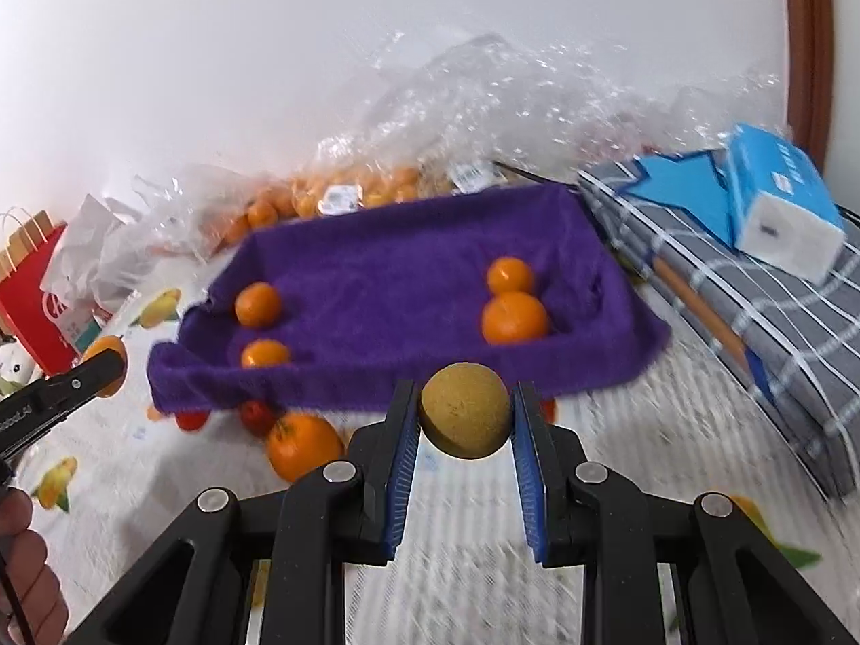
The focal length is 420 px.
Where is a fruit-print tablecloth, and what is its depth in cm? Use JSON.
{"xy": [661, 476], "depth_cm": 18.1}
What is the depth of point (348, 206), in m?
0.459
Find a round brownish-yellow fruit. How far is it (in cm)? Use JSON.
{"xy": [466, 415], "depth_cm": 10.4}
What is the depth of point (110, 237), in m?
0.328
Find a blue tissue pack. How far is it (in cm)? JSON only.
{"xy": [782, 204], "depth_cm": 22.8}
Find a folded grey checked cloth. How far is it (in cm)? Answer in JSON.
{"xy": [817, 327], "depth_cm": 20.4}
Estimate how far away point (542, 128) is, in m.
0.450
